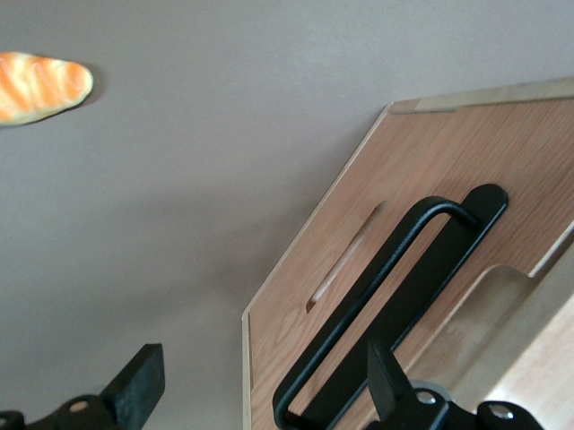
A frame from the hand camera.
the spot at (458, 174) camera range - 23 cm
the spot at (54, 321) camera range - 44 cm
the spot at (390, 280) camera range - 22 cm
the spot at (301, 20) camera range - 38 cm
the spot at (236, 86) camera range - 39 cm
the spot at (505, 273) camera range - 17 cm
